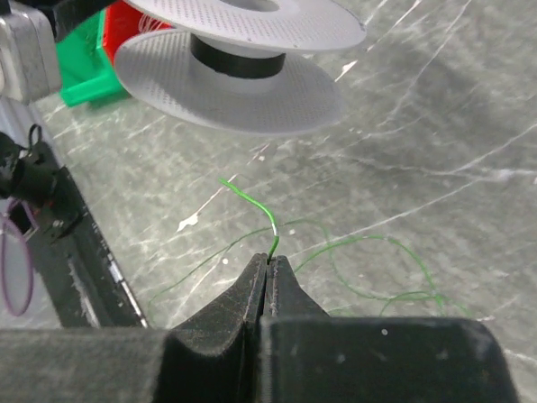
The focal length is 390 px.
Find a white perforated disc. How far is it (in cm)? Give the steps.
Location: (159, 69)
Edges: (115, 61), (342, 109)
Apparent size = √((342 - 115)² + (109 - 61)²) = 232 px
Physical size ≈ 18.5 cm
Depth = focal length × physical size / apparent size = 390 × 18.5 / 232 = 31.1 cm
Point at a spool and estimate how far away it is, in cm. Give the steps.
Location: (222, 72)
Edges: (115, 68), (319, 68)
Apparent size = 319 - 115 = 204 px
Physical size ≈ 17.3 cm
Depth = focal length × physical size / apparent size = 390 × 17.3 / 204 = 33.1 cm
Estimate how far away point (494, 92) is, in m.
0.433
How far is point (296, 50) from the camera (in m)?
0.242
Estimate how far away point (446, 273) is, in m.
0.400
